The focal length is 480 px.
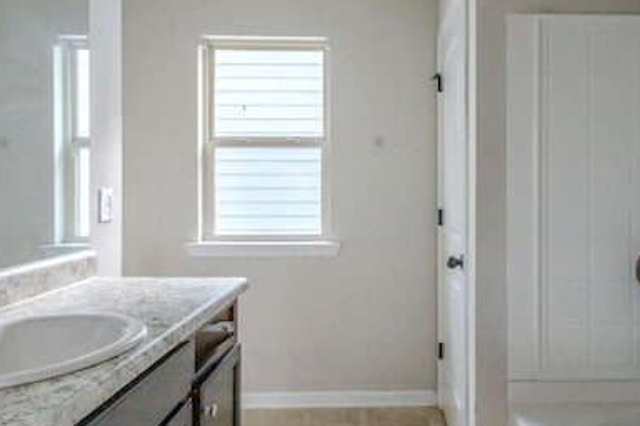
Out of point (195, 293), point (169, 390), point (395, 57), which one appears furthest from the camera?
point (395, 57)

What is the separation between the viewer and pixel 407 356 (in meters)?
2.68

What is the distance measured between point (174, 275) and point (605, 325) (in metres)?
2.16

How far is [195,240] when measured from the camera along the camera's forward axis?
2.81 meters

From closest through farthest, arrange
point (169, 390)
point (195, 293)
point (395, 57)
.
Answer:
point (169, 390), point (195, 293), point (395, 57)

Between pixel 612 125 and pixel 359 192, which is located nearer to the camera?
pixel 612 125

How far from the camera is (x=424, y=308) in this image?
8.74ft

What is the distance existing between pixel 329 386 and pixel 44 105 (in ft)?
6.34

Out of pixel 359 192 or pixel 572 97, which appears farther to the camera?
pixel 359 192

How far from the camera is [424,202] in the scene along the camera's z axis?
2.65 meters

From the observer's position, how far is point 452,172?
2.17m

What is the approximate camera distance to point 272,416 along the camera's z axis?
2.68 metres

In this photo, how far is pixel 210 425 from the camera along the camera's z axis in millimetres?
1481

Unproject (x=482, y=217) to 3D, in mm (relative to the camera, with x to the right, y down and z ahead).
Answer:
(589, 15, 1674)

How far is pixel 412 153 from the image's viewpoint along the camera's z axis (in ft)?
8.69

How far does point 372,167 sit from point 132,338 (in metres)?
1.81

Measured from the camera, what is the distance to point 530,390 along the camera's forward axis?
65.2 inches

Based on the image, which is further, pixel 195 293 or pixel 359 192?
pixel 359 192

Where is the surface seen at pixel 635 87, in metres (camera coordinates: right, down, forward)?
(1.15, -0.46, 1.60)

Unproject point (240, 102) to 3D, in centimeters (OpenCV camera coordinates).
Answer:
(-43, -63, 285)

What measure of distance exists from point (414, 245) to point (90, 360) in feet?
6.37

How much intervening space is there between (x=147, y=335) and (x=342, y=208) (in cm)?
168

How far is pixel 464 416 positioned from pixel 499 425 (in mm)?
260
